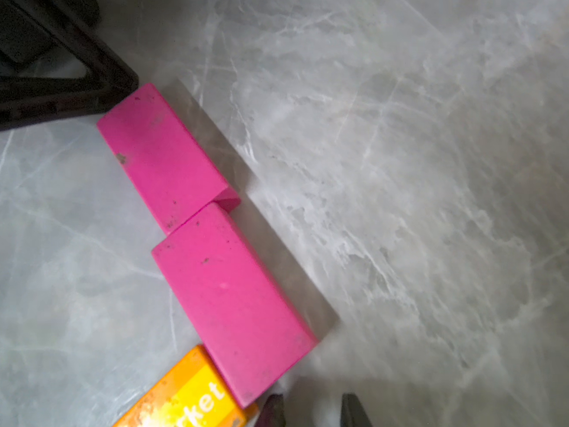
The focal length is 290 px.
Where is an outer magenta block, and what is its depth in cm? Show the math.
Pixel: (163, 157)
Opposite edges: (135, 186), (196, 141)
Size in pixels = sqrt((196 - 135)**2 + (186 - 141)**2) = 76 px
Actual size ~ 2.8 cm
Depth = focal length * actual size / size in pixels = 290 * 2.8 / 76 = 10.7 cm
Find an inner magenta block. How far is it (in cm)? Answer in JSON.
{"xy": [236, 300], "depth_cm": 9.7}
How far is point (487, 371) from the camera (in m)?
0.10
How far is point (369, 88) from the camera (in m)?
0.13
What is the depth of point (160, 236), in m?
0.12
